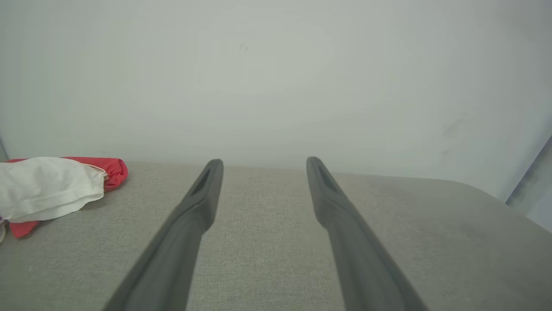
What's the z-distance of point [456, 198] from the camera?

0.477 m

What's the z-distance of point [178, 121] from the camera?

0.572 m

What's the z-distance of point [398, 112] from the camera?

0.655 m

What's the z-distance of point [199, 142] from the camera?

0.603 m

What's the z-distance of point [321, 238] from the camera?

0.301 m

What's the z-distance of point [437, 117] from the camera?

0.684 m

